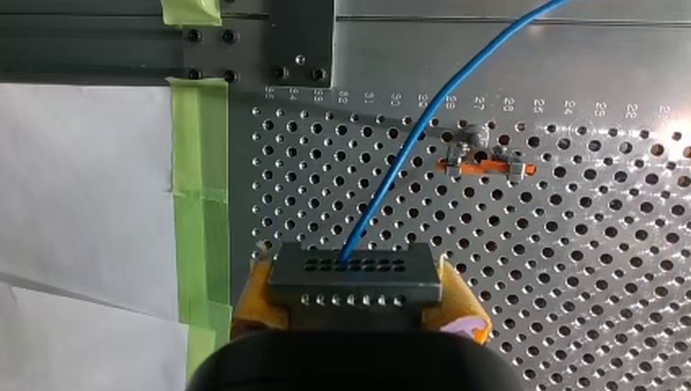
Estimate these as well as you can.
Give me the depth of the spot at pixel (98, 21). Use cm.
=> Approximately 41.2 centimeters.
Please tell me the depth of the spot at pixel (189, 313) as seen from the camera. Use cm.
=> About 44.4 centimeters from the camera.
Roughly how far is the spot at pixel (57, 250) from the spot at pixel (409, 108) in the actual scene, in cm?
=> roughly 35.5 centimeters
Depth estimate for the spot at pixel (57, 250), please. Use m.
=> Looks like 0.466 meters.
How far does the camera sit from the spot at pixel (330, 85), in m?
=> That's 0.366 meters.
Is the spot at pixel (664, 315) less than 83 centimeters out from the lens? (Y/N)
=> Y
